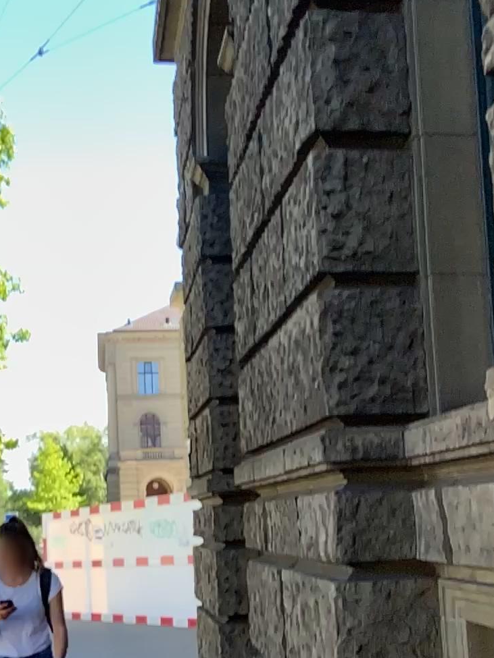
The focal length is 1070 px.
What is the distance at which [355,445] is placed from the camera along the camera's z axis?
3.72 metres

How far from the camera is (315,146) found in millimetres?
3924

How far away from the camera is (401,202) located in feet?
12.7

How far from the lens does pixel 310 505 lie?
391 cm

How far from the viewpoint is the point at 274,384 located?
471 cm

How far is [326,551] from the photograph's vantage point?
3.73 m

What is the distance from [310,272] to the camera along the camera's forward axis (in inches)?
154

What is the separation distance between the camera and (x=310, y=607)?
151 inches

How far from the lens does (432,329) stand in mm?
3755
